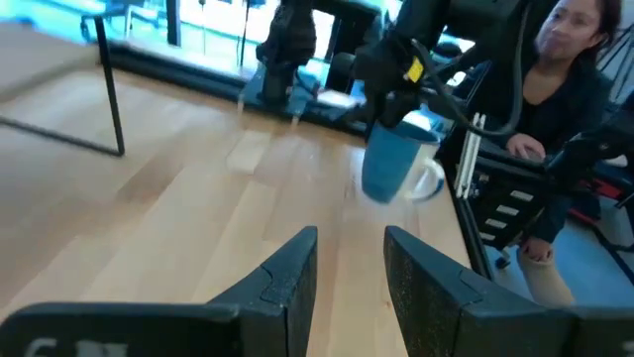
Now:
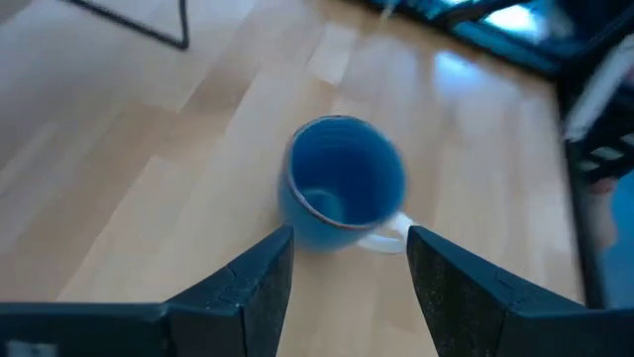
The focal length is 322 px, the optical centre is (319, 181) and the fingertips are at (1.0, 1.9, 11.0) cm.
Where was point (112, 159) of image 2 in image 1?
[35, 240]
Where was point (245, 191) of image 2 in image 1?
[160, 258]
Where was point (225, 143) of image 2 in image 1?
[147, 222]
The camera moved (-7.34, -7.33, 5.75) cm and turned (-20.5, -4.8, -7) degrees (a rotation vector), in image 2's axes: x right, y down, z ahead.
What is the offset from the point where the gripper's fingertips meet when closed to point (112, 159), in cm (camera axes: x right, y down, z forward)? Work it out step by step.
In image 1: (35, 240)
Lens distortion: small
With the camera's turn undone = (35, 240) rotated by (20.5, 4.8, 7) degrees = (78, 92)
Shift in y = 92 - 159 = -67 px
Pixels from centre = 92 - 181 = -89 px
Depth = (focal length * move down - pixels from centre * move ahead) / shift = (322 * (-7.33) - (-89) * 5.75) / (-67) = (-2360.26 - (-511.75)) / (-67) = -1848.51 / (-67) = 27.6 cm
Right of the camera: about -18.0 cm
Down from the camera: about -2.0 cm
Offset = (right, down, depth) - fingertips = (-18.0, -2.0, 27.6) - (1.0, 1.9, 11.0) = (-19.0, -3.9, 16.6) cm
Between the fingers? no
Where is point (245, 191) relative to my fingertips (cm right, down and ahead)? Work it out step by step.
In image 1: (160, 258)
Lens distortion: small
With the camera's turn undone = (160, 258) rotated by (20.5, 4.8, 7) degrees = (193, 123)
Shift in y = 123 - 191 = -68 px
Pixels from centre = 123 - 181 = -58 px
Depth = (focal length * move down - pixels from centre * move ahead) / shift = (322 * (-7.33) - (-58) * 5.75) / (-68) = (-2360.26 - (-333.5)) / (-68) = -2026.76 / (-68) = 29.8 cm
Right of the camera = (x - centre x) * depth / focal length = (245 - 319) * 29.8 / 322 = -6.8 cm
Down from the camera = (y - centre y) * depth / focal length = (191 - 181) * 29.8 / 322 = 0.9 cm
Offset = (right, down, depth) - fingertips = (-6.8, 0.9, 29.8) - (1.0, 1.9, 11.0) = (-7.8, -1.0, 18.8) cm
Between the fingers? no
